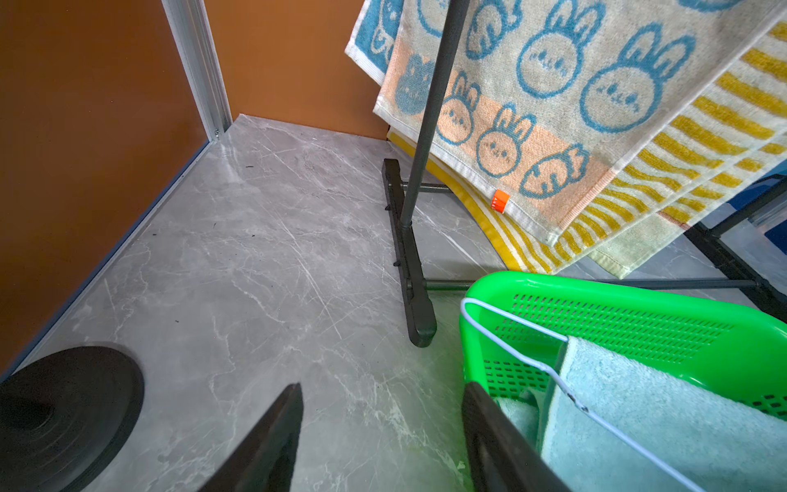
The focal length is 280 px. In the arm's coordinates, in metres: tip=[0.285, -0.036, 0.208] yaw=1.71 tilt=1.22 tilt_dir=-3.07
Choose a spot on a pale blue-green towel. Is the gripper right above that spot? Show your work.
Pale blue-green towel: at (673, 408)
Spot straight below the gripper: (346, 467)
Offset right in the picture ≈ 0.231 m
Offset up in the picture ≈ 0.026 m
Picture right, in the arm's axes = (cos(yaw), sin(yaw)) = (cos(1.71), sin(1.71)) = (-0.139, 0.990)
Picture up, in the arm's axes = (-sin(yaw), cos(yaw)) = (-0.990, -0.139)
Move = offset right * picture right + offset up * picture up = 0.231 * (-0.139, 0.990) + 0.026 * (-0.990, -0.139) = (-0.058, 0.225) m
New position = tip + move = (0.285, -0.036) + (-0.058, 0.225) = (0.227, 0.189) m
Distance to move = sqrt((-0.058)^2 + 0.225^2) = 0.232 m
Lined up (within 0.02 m)? 0.232 >= 0.02, so no
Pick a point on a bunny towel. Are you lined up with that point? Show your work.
Bunny towel: at (575, 77)
Spot straight below the gripper: (346, 467)
Offset right in the picture ≈ 0.148 m
Offset up in the picture ≈ 0.216 m
Picture right, in the arm's axes = (cos(yaw), sin(yaw)) = (cos(1.71), sin(1.71)) = (-0.139, 0.990)
Picture up, in the arm's axes = (-sin(yaw), cos(yaw)) = (-0.990, -0.139)
Move = offset right * picture right + offset up * picture up = 0.148 * (-0.139, 0.990) + 0.216 * (-0.990, -0.139) = (-0.234, 0.116) m
New position = tip + move = (0.285, -0.036) + (-0.234, 0.116) = (0.051, 0.080) m
Distance to move = sqrt((-0.234)^2 + 0.116^2) = 0.261 m
Lined up (within 0.02 m)? 0.261 >= 0.02, so no
